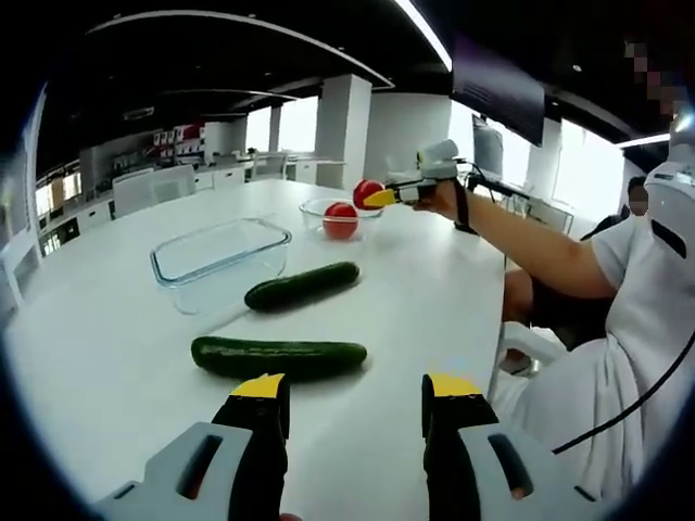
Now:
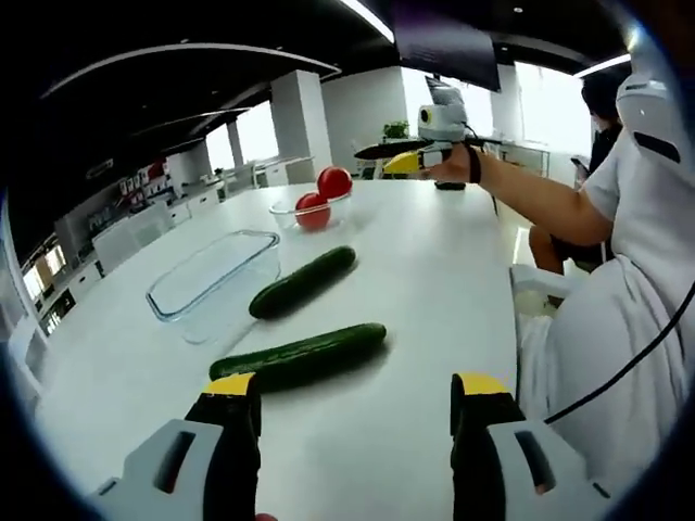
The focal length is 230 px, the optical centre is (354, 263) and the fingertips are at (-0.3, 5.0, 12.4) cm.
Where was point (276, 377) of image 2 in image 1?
[252, 368]
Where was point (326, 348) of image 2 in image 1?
[307, 356]
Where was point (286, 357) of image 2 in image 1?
[267, 353]
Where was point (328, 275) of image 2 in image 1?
[328, 285]
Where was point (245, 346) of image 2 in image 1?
[231, 331]
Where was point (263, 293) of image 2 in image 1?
[261, 286]
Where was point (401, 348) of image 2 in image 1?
[377, 372]
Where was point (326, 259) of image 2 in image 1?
[329, 271]
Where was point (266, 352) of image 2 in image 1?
[249, 342]
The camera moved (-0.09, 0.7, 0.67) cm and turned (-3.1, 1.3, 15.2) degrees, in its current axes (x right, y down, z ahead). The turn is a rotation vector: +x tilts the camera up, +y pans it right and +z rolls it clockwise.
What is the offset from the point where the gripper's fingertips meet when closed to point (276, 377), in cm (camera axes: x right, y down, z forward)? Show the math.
Match in image 1: (252, 368)
Lens distortion: too large to triangulate
Depth by eye ≈ 15.5 cm
Right of the camera ≈ -6.1 cm
Down from the camera ≈ 8.8 cm
From the fingertips = (right, down, depth) - fingertips = (-6.1, 8.8, 15.5) - (-0.3, 5.0, 12.4) = (-5.8, 3.8, 3.1) cm
If I closed now, would that point be between the fingertips? no
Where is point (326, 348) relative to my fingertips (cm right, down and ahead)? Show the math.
Match in image 1: (307, 356)
Lens distortion: small
Corrected for the turn = (307, 356) rotated by (3.1, -1.3, -15.2) degrees = (327, 352)
Shift in y = 352 - 348 = 4 px, too small to triangulate
Depth by eye ≈ 16.7 cm
Right of the camera ≈ -2.2 cm
Down from the camera ≈ 6.5 cm
From the fingertips = (right, down, depth) - fingertips = (-2.2, 6.5, 16.7) - (-0.3, 5.0, 12.4) = (-1.9, 1.5, 4.3) cm
If I closed now, would that point be between the fingertips? no
